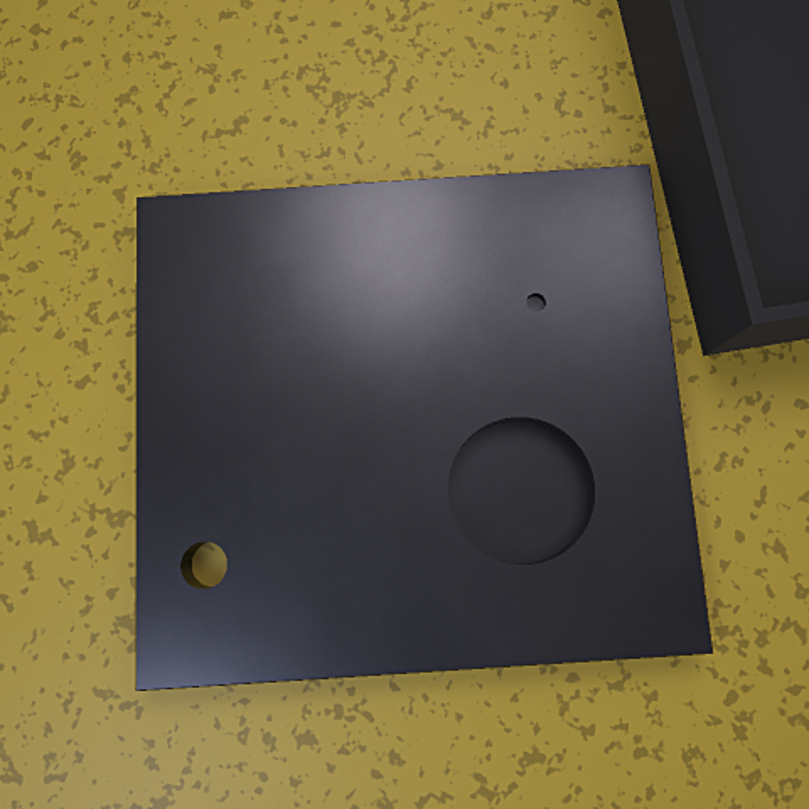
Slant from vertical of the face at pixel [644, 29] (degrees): 0 deg
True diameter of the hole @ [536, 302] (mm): 7 mm
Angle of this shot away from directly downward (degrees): 10 deg
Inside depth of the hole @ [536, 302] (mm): 4 mm
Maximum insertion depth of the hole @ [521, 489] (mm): 11 mm
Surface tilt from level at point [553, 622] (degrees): 0 deg
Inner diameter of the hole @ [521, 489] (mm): 52 mm
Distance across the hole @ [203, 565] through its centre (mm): 16 mm
